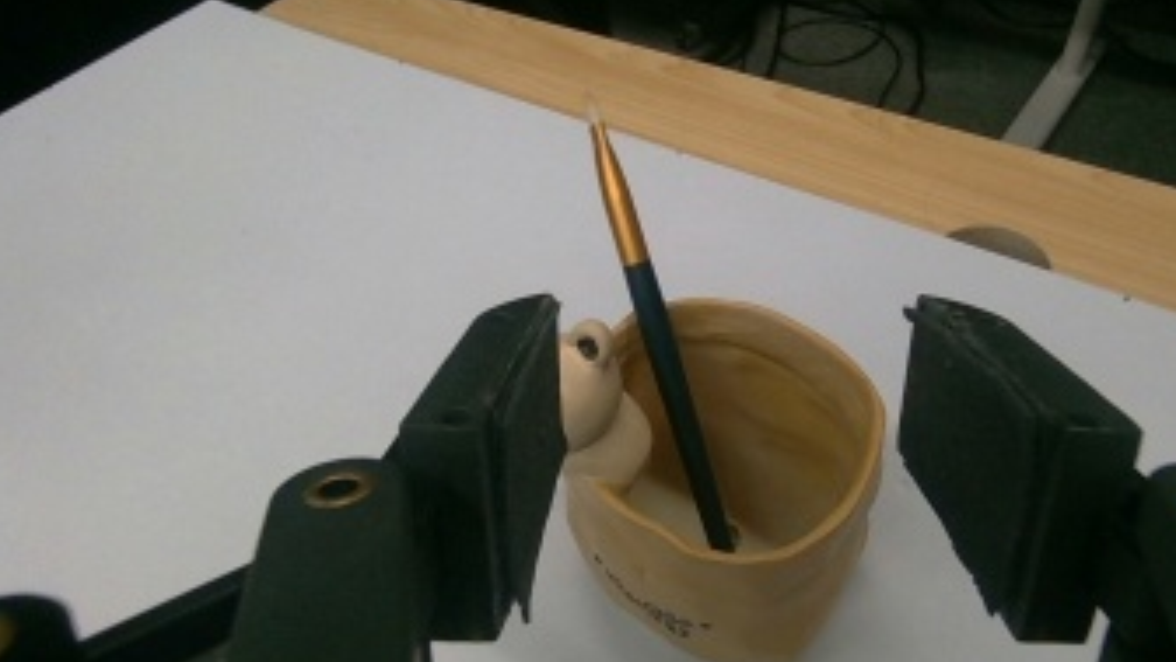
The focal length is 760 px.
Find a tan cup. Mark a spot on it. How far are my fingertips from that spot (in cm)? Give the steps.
Where the fingertips would meet: pixel (734, 383), depth ≈ 11.2 cm
Tan cup: pixel (792, 411), depth ≈ 21.7 cm
Ahead = object depth - fingertip depth = 21.7 - 11.2 = 10.5 cm
Right of the fingertips ≈ 2.5 cm
Down from the fingertips ≈ 1.4 cm
Total distance = √(ahead² + right² + down²) = √(10.5² + 2.5² + 1.4²) = 10.9 cm
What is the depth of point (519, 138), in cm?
39.3
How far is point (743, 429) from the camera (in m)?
0.23
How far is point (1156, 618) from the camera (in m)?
0.07
